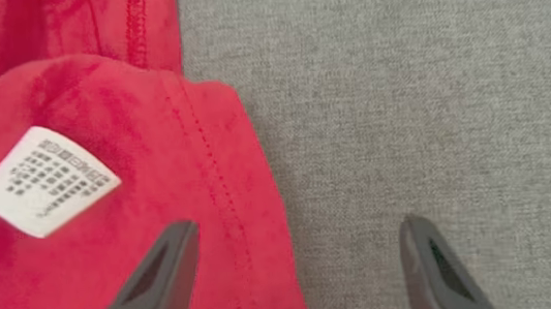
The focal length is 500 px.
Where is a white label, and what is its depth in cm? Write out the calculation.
Position in the image: (41, 182)
Endpoints: (13, 225), (82, 147)
Span in the image = sqrt((82 - 13)^2 + (225 - 147)^2) = 104 px
Physical span: about 2.5 cm
Distance from the camera = focal length * physical span / span in the image = 500 * 2.5 / 104 = 12.0 cm
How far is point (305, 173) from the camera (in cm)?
15.5
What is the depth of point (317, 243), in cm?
15.0
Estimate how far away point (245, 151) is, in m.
0.142
